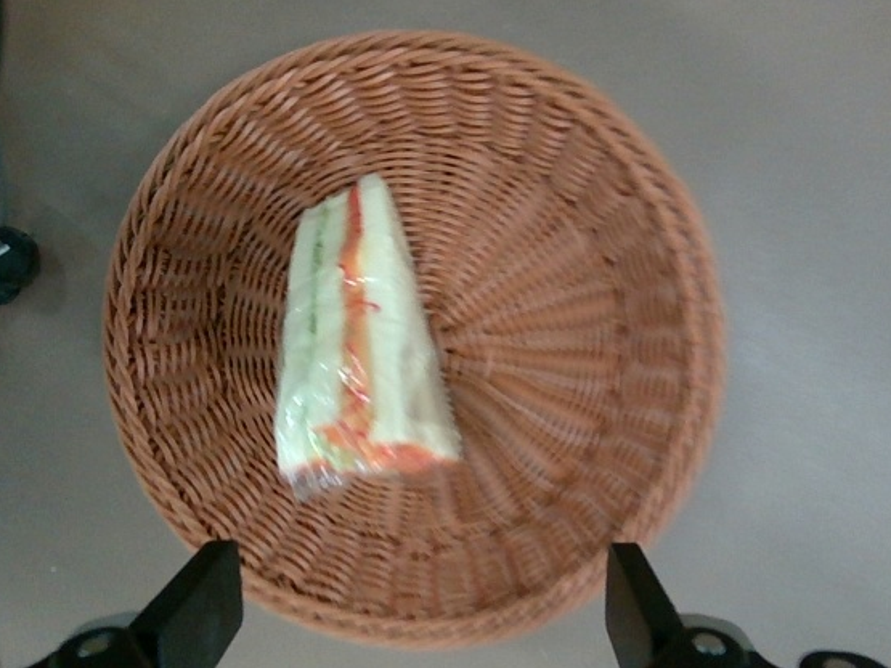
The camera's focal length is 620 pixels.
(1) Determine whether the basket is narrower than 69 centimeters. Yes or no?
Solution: yes
